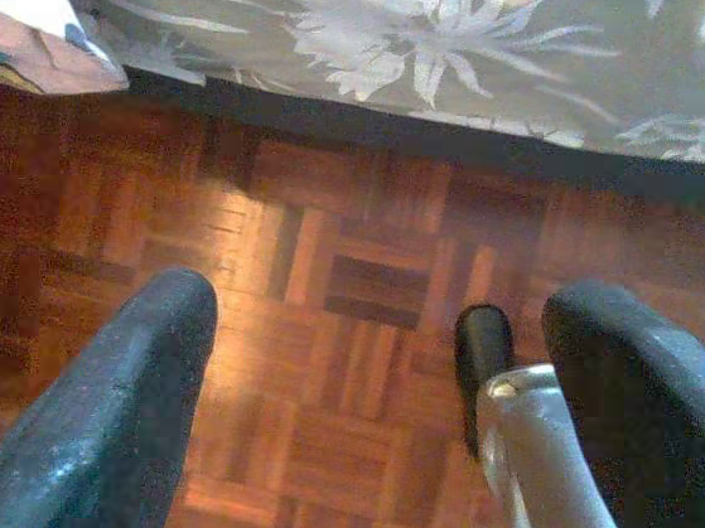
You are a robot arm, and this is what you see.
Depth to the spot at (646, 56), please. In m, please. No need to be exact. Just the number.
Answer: 0.29
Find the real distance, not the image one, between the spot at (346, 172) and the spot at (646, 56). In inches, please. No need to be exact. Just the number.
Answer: 16
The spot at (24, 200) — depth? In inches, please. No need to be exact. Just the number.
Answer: 27
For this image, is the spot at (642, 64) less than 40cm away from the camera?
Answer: yep
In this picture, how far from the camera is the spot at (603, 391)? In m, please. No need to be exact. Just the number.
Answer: 0.08
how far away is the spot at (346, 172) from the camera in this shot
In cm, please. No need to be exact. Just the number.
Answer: 65
